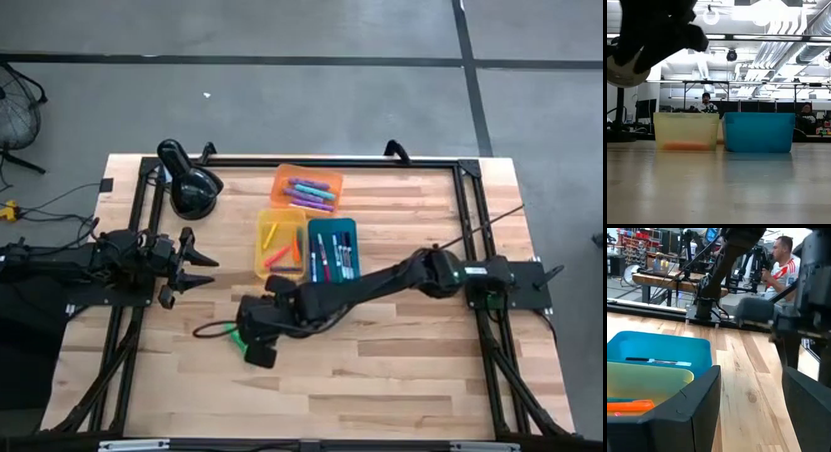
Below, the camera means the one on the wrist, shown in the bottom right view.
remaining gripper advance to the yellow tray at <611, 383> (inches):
6.7
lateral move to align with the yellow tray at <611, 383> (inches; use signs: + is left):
8.1
